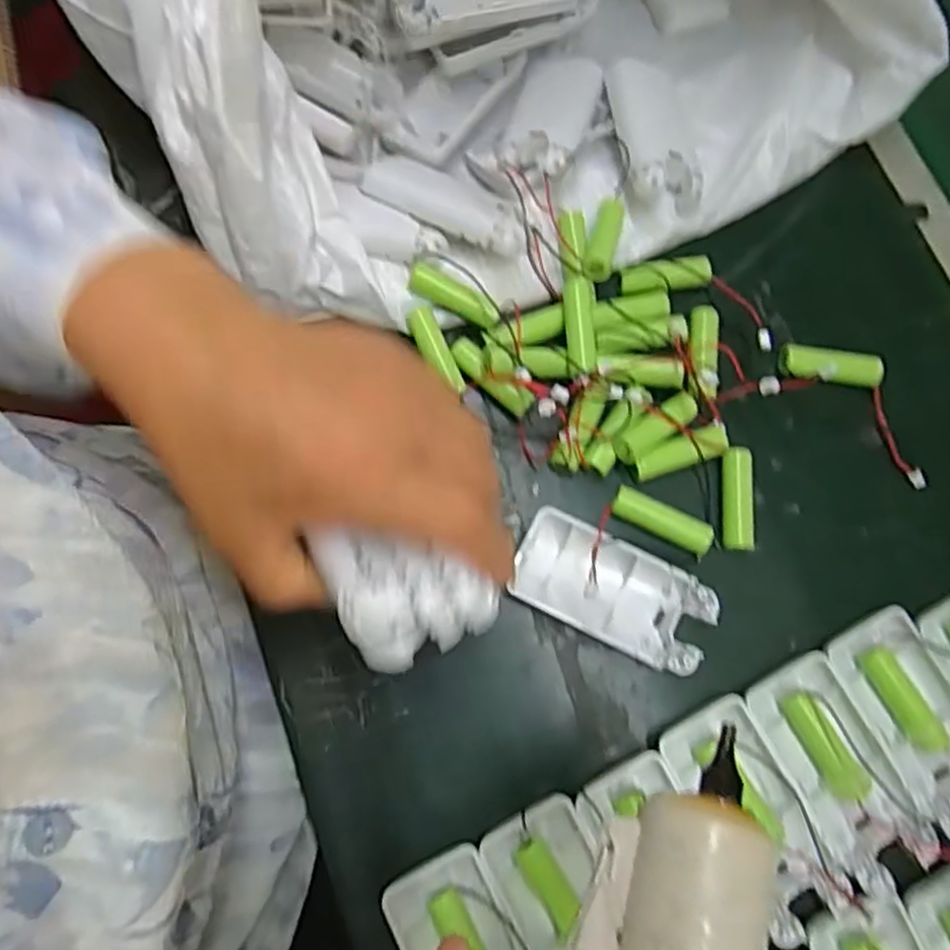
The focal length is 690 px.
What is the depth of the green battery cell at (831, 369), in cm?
37.3
